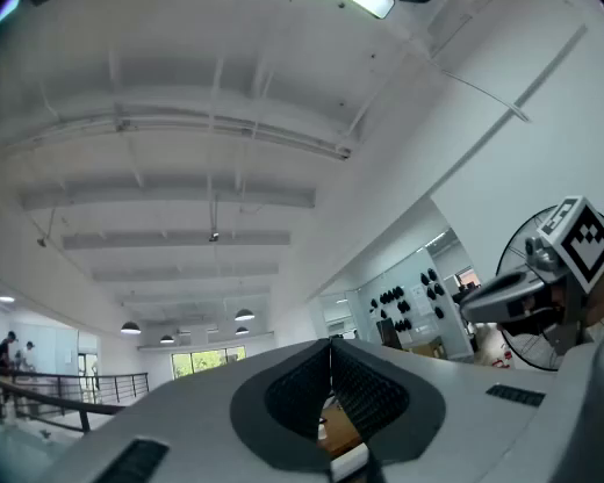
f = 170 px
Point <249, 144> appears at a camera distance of 2.14 m.
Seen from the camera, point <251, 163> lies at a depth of 2.41 m.
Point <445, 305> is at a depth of 2.58 m.
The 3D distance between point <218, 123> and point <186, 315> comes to 6.32 m.
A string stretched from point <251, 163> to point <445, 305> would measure 4.19 m.
